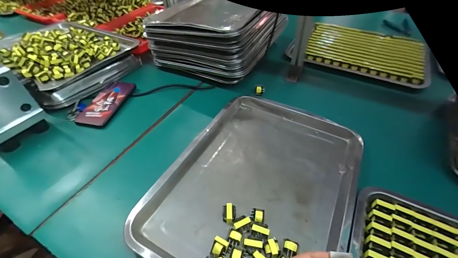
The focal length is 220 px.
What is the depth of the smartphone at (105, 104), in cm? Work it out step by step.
Edge pixels: (129, 82), (87, 125)
Physical size across the view ~ 14.3 cm
Size in pixels = sqrt((129 - 87)**2 + (125 - 82)**2) = 60 px
Distance from the camera = focal length * physical size / size in pixels = 220 * 14.3 / 60 = 52.4 cm
